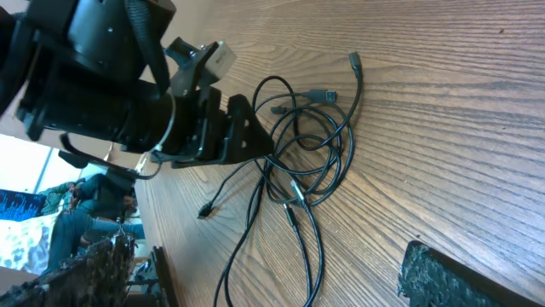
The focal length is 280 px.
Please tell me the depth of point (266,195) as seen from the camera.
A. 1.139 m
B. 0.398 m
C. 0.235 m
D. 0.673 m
B. 0.398 m
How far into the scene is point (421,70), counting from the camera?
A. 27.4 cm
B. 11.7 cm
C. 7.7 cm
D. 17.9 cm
A. 27.4 cm
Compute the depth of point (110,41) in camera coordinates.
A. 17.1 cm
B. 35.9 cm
A. 17.1 cm
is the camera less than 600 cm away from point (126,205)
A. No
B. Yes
B. Yes
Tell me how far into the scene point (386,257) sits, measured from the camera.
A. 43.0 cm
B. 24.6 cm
B. 24.6 cm
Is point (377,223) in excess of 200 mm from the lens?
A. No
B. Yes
B. Yes
